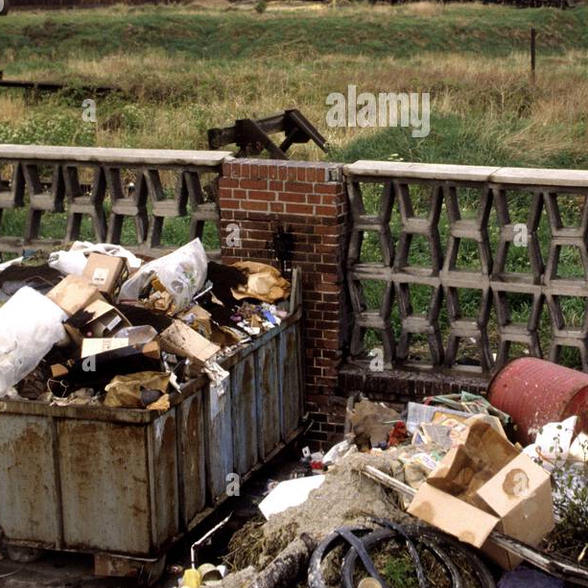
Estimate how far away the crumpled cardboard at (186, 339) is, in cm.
619.5
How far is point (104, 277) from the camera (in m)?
6.59
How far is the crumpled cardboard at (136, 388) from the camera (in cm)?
573.0
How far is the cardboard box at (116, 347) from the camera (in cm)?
590.6
